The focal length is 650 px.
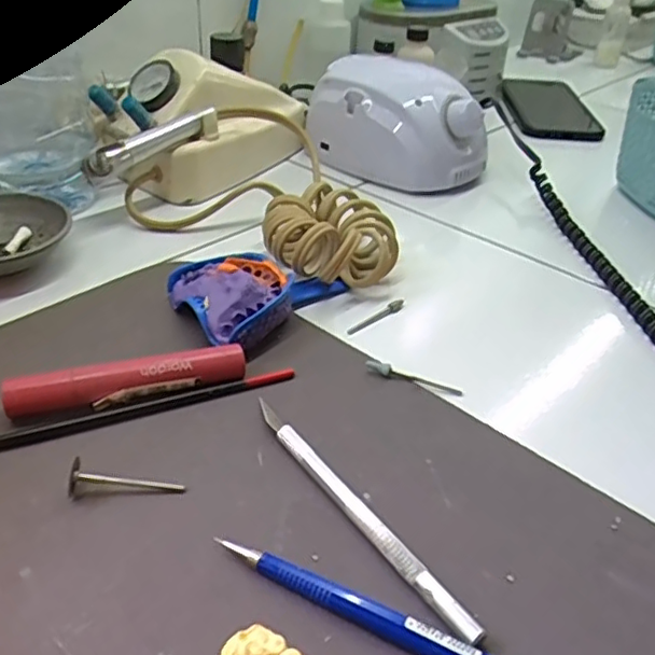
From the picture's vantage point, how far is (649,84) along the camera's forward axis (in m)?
0.469

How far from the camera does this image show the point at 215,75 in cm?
48.6

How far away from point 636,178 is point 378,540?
1.309 feet

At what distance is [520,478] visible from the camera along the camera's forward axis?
27.2 centimetres

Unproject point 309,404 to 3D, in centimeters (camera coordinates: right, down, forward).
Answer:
(-0.8, 3.6, 30.4)

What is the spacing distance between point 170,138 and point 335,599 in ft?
1.116

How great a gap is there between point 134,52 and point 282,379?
0.408m

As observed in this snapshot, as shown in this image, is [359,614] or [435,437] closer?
[359,614]

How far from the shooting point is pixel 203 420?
29.2 centimetres

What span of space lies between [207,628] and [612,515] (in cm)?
16.2

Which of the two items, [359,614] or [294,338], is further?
[294,338]

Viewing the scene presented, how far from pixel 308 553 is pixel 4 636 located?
10.3 centimetres

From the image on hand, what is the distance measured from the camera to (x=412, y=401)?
31.1 centimetres

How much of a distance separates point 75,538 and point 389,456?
128 millimetres

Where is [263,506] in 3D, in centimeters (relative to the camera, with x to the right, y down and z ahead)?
(-2.5, 7.1, 25.6)

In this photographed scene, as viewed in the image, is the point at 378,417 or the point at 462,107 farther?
the point at 462,107

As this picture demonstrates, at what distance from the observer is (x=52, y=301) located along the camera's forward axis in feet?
1.219

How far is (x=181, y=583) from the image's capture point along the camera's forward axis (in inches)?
8.95

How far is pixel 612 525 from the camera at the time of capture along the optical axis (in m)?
0.256

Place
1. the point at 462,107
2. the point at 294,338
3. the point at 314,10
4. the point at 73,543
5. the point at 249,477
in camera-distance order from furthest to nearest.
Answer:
1. the point at 314,10
2. the point at 462,107
3. the point at 294,338
4. the point at 249,477
5. the point at 73,543

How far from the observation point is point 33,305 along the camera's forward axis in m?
0.368

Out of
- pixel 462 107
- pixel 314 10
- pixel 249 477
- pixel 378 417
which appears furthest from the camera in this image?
pixel 314 10

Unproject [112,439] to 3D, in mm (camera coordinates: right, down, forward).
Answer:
(-93, 48, 280)
